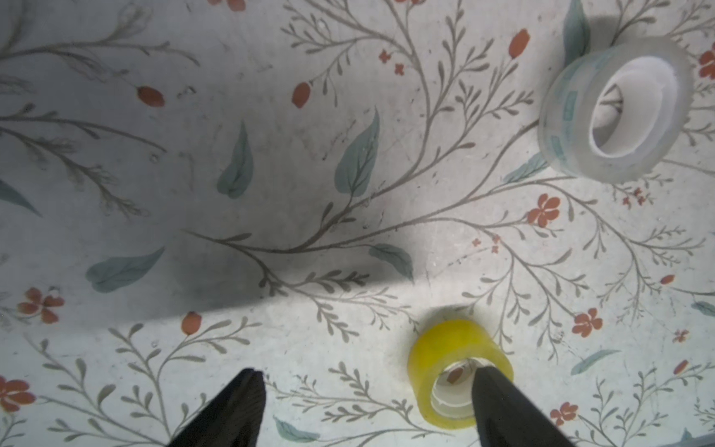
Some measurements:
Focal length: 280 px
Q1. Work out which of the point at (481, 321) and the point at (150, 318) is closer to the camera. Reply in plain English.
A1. From the camera's viewpoint, the closer of the point at (481, 321) and the point at (150, 318) is the point at (150, 318).

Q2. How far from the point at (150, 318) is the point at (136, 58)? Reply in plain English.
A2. The estimated distance from the point at (150, 318) to the point at (136, 58) is 0.094 metres.

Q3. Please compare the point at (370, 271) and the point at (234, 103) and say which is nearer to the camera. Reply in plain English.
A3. Comparing the point at (370, 271) with the point at (234, 103), the nearer to the camera is the point at (234, 103).

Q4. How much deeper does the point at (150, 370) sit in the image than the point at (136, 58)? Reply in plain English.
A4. The range offset of the point at (150, 370) beyond the point at (136, 58) is 0.036 metres.

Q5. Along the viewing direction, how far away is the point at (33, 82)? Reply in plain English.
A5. Measured from the camera, the point at (33, 82) is 0.091 metres away.

